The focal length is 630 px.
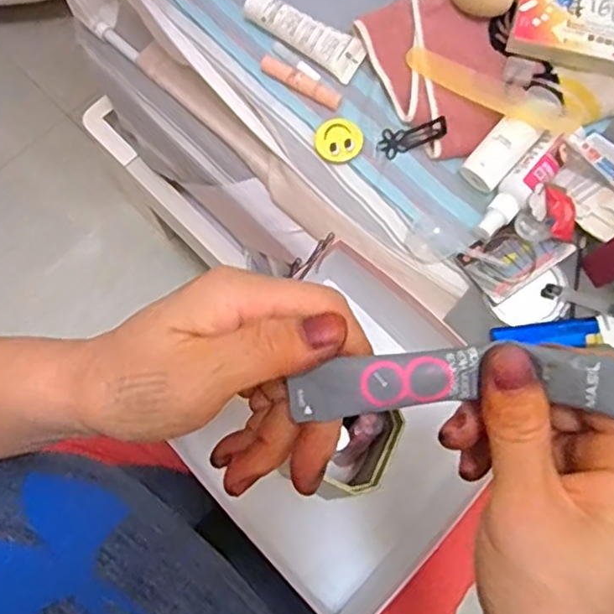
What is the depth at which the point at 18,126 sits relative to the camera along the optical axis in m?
1.12

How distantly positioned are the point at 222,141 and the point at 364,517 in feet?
1.15

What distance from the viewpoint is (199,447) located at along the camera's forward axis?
526 mm

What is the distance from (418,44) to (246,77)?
6.44 inches

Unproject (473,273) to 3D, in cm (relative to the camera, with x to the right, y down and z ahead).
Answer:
(13.9, -3.0, 52.9)

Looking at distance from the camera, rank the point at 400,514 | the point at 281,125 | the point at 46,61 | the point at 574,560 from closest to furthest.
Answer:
the point at 574,560 → the point at 400,514 → the point at 281,125 → the point at 46,61

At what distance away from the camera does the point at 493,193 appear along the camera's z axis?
1.759 ft

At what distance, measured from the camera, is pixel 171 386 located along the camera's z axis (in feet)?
0.73

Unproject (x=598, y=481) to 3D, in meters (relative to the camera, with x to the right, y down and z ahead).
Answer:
(0.102, 0.060, 0.230)

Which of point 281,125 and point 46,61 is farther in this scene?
point 46,61

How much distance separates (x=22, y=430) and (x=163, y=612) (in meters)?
0.10

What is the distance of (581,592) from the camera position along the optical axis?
0.22 meters

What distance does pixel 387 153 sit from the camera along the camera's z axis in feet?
1.83

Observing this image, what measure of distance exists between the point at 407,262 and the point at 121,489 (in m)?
0.31

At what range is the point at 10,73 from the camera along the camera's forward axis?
43.63 inches

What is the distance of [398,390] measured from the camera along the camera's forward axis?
240 millimetres

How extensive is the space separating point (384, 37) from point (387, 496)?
0.40 meters

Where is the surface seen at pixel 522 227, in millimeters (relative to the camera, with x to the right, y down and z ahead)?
(184, -69, 535)

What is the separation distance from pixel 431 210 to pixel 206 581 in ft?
1.16

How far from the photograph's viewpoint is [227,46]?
0.58 meters

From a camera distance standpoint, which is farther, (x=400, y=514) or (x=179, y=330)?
(x=400, y=514)

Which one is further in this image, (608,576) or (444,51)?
(444,51)

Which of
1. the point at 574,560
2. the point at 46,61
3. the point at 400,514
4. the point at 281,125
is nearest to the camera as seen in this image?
the point at 574,560
